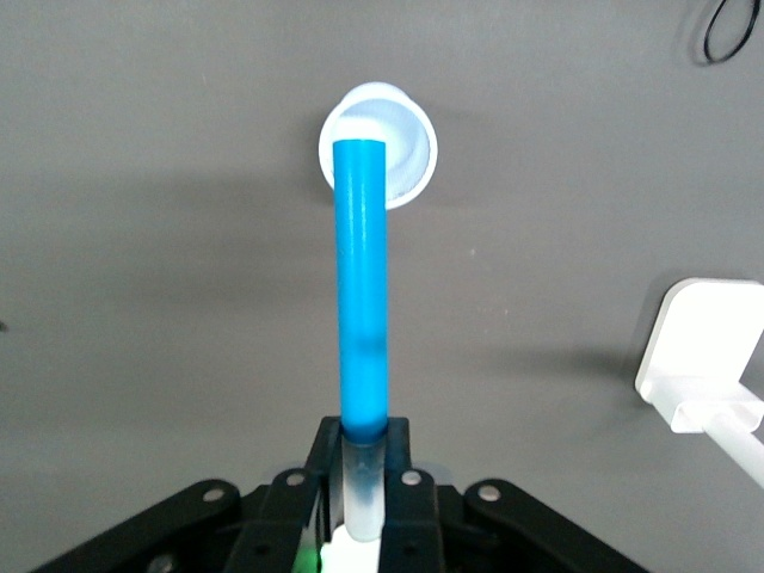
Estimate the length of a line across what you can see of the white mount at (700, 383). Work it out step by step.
Physical size ≈ 12.5 cm
Edge pixels: (635, 383), (740, 383)
Size in the image = 740 − 635 = 105 px
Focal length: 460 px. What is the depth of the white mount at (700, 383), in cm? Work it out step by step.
Depth = focal length × physical size ÷ size in the image = 460 × 12.5 ÷ 105 = 54.8 cm
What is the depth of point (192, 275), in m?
0.509
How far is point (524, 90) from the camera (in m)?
0.428
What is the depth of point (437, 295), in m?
0.524
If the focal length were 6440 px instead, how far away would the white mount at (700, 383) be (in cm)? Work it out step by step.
Depth = focal length × physical size ÷ size in the image = 6440 × 12.5 ÷ 105 = 766.7 cm
